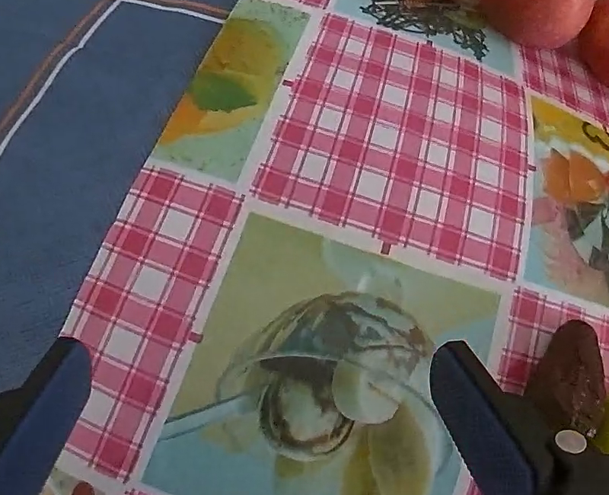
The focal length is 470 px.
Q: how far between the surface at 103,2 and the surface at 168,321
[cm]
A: 19.7 cm
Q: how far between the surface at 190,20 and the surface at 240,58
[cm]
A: 4.4 cm
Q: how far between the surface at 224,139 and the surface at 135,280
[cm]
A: 7.4 cm
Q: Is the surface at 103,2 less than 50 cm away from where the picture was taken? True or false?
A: true
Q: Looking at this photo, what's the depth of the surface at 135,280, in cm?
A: 17.5 cm
